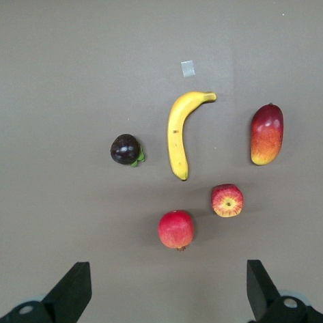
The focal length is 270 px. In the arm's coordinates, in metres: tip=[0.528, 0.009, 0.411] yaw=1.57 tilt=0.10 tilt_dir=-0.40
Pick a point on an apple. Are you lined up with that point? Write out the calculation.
Apple: at (226, 200)
Spot straight below the gripper: (189, 161)
Gap right in the image ≈ 0.074 m
Gap up in the image ≈ -0.069 m
Image right, in the arm's axes = (cos(yaw), sin(yaw)) = (cos(1.57), sin(1.57)) = (0.001, 1.000)
Image up, in the arm's axes = (-sin(yaw), cos(yaw)) = (-1.000, 0.001)
Move = gap right · image right + gap up · image up = 0.074 · (0.001, 1.000) + (-0.069) · (-1.000, 0.001) = (0.069, 0.074) m
Goal = tip + move = (0.528, 0.009) + (0.069, 0.074) = (0.597, 0.083) m
Distance to move = √(0.069² + 0.074²) = 0.101 m
Lined up (within 0.02 m)? 0.101 ≥ 0.02, so no
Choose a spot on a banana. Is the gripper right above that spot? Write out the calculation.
Banana: at (179, 132)
Spot straight below the gripper: (189, 161)
Gap right in the image ≈ -0.019 m
Gap up in the image ≈ 0.064 m
Image right, in the arm's axes = (cos(yaw), sin(yaw)) = (cos(1.57), sin(1.57)) = (0.001, 1.000)
Image up, in the arm's axes = (-sin(yaw), cos(yaw)) = (-1.000, 0.001)
Move = gap right · image right + gap up · image up = -0.019 · (0.001, 1.000) + 0.064 · (-1.000, 0.001) = (-0.064, -0.019) m
Goal = tip + move = (0.528, 0.009) + (-0.064, -0.019) = (0.464, -0.010) m
Distance to move = √((-0.064)² + (-0.019)²) = 0.067 m
Lined up (within 0.02 m)? 0.067 ≥ 0.02, so no
